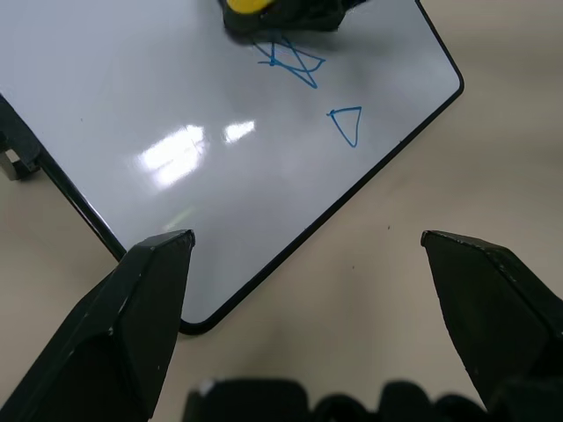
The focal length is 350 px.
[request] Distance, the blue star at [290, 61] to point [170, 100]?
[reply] 7.2cm
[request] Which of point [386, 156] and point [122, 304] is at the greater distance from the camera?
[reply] Point [386, 156]
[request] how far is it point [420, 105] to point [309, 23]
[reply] 9.9cm
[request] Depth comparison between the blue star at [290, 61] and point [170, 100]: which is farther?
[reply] The blue star at [290, 61]
